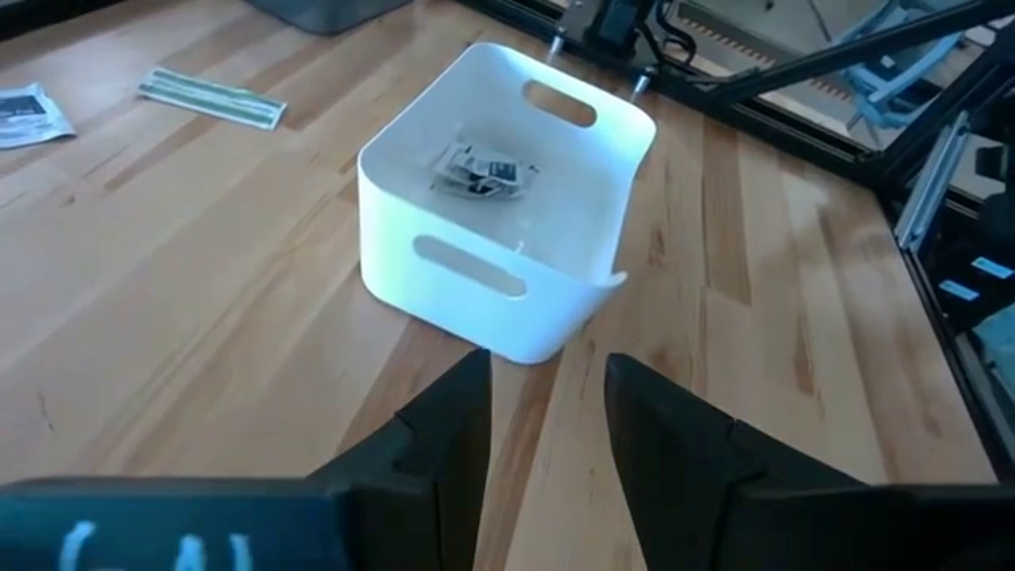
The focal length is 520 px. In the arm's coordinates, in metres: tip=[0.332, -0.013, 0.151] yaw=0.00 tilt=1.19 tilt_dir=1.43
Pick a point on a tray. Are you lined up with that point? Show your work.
Tray: at (540, 159)
Where the gripper would land if lowered vertically: below the image
Gap right in the image ≈ 0.046 m
Gap up in the image ≈ 0.296 m
Image right, in the arm's axes = (cos(yaw), sin(yaw)) = (cos(0.00), sin(0.00)) = (1.000, 0.000)
Image up, in the arm's axes = (-sin(yaw), cos(yaw)) = (0.000, 1.000)
Move = gap right × image right + gap up × image up = 0.046 × (1.000, 0.000) + 0.296 × (0.000, 1.000) = (0.046, 0.296) m
Goal = tip + move = (0.332, -0.013) + (0.046, 0.296) = (0.378, 0.283) m
Length of the move = √(0.046² + 0.296²) = 0.300 m
Lined up (within 0.02 m)? 0.300 ≥ 0.02, so no
